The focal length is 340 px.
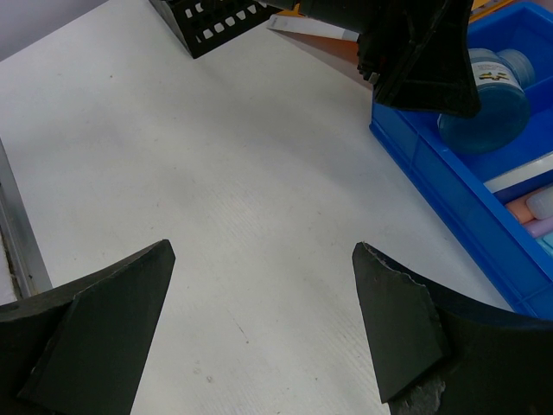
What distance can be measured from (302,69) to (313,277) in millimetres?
318

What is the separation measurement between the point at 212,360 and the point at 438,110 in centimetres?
29.5

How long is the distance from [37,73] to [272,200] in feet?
1.840

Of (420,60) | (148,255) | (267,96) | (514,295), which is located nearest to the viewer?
(148,255)

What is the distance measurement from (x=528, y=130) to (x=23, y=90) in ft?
2.608

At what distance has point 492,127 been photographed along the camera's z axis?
27.5 centimetres

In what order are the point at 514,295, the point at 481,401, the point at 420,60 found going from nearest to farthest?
the point at 481,401, the point at 420,60, the point at 514,295

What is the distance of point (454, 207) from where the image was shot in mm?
313

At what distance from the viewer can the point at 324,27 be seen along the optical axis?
0.474 meters

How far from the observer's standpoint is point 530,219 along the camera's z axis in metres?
0.307

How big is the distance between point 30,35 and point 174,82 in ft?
1.395

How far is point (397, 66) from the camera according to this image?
0.759ft

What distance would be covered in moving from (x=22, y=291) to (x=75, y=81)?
38.4cm

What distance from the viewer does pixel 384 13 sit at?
0.722 feet

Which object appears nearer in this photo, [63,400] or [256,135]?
[63,400]

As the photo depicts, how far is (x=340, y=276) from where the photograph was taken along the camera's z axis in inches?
13.50

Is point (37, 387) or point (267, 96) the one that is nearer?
point (37, 387)

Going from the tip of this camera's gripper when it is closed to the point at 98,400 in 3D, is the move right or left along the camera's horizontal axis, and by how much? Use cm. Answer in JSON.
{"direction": "left", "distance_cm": 4.2}

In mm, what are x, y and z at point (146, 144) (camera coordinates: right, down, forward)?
(-188, -98, 486)

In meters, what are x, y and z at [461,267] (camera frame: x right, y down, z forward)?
(0.179, 0.053, 0.325)

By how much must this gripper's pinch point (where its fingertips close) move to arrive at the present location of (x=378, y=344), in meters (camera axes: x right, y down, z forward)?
(0.042, 0.029, -0.032)

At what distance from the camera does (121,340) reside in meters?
0.103

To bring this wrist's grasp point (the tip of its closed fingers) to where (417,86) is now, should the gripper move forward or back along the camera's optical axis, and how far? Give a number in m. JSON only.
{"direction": "forward", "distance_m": 0.090}

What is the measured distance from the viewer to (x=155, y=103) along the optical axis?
0.526 m

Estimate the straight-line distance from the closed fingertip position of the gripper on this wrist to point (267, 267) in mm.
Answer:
217

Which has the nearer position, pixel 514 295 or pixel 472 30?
pixel 514 295

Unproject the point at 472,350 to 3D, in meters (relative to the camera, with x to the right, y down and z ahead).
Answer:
(0.036, 0.025, 0.062)
